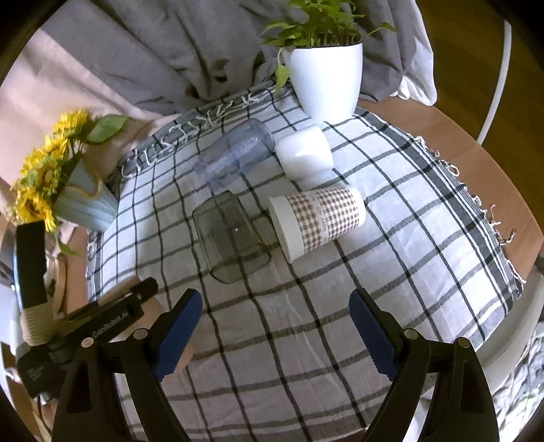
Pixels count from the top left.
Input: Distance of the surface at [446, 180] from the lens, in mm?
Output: 229 millimeters
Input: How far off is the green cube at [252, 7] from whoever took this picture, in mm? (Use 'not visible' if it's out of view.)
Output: not visible
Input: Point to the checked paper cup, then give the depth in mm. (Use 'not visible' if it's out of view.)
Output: [319, 217], 193 millimeters
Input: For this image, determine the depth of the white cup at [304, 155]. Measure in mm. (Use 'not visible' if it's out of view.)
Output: 243 millimeters
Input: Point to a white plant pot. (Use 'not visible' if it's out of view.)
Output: [324, 81]
